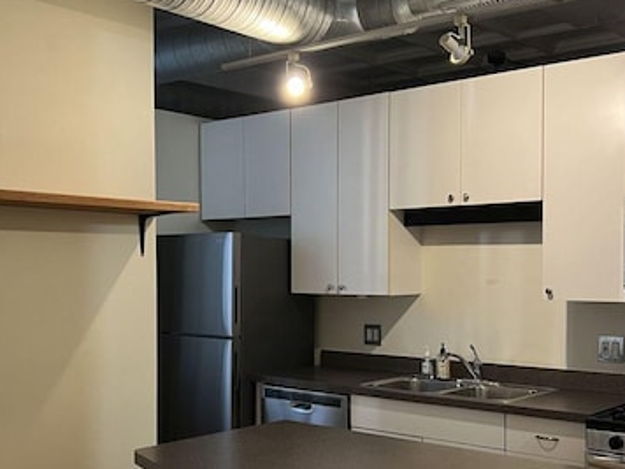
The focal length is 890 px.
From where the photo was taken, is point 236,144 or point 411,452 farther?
point 236,144

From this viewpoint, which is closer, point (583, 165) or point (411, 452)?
point (411, 452)

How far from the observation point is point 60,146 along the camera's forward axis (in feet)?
11.4

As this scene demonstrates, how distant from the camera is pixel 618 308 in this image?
3.99 metres

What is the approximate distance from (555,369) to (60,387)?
2266 mm

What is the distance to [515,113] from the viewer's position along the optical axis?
398 centimetres

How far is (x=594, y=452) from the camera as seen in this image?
338cm

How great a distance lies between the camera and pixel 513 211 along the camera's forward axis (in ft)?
14.1

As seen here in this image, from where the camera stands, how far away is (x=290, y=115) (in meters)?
4.81

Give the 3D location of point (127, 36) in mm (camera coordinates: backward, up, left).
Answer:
(-3715, 821, 769)

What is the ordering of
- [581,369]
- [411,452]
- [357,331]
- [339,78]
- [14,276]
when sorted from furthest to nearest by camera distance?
[339,78], [357,331], [581,369], [14,276], [411,452]

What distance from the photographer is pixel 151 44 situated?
12.5 feet

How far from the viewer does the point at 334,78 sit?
6058 millimetres

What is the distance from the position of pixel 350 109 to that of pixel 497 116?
844 millimetres

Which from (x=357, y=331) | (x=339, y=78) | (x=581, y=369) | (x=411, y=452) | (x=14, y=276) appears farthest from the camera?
(x=339, y=78)

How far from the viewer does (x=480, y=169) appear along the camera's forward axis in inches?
161

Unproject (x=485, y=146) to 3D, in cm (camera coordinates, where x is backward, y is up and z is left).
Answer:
(-407, 39, -78)

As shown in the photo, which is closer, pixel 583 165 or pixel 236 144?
pixel 583 165

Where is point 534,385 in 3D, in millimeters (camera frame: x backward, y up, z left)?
(-4248, -724, -1063)

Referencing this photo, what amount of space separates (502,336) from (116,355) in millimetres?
1910

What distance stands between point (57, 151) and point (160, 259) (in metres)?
1.50

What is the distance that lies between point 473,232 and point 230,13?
1781 millimetres

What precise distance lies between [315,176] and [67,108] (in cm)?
157
